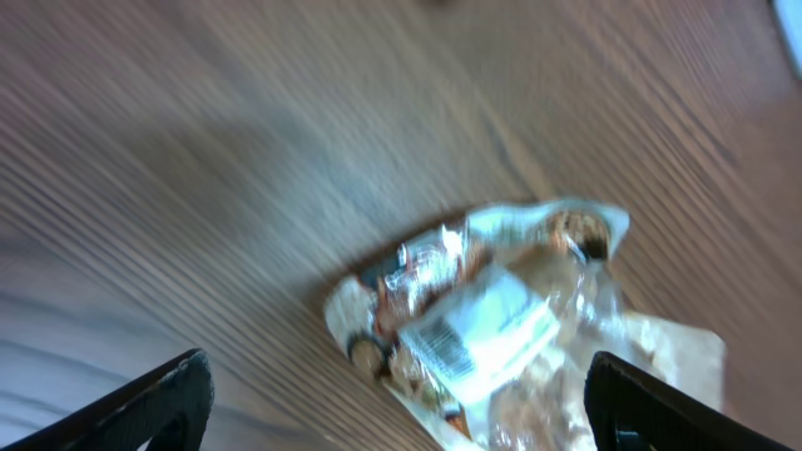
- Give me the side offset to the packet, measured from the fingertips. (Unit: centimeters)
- Right by 2.8 centimeters.
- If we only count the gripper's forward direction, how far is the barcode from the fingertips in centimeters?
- 5.1 centimeters.
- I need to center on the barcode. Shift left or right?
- Right.
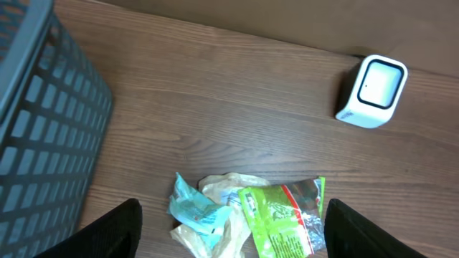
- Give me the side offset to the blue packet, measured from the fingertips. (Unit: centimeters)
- Left by 5.7 centimeters.
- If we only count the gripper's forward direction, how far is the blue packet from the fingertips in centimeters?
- 21.0 centimeters.
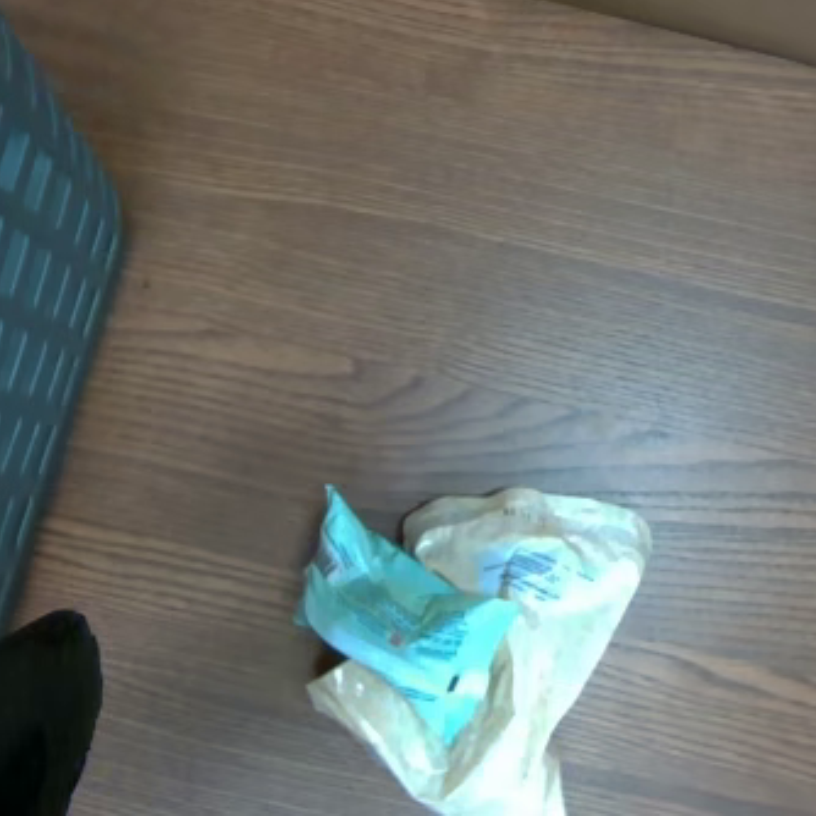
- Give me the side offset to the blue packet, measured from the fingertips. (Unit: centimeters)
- Left by 3.9 centimeters.
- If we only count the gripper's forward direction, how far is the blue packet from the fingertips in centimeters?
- 21.0 centimeters.
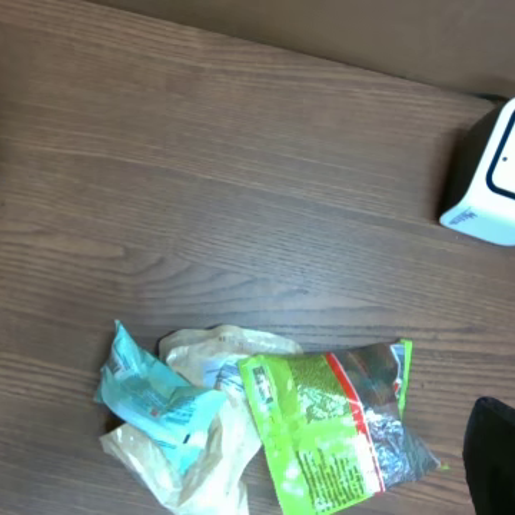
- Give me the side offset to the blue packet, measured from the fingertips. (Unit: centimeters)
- Left by 3.3 centimeters.
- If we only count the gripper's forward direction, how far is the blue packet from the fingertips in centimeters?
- 20.8 centimeters.
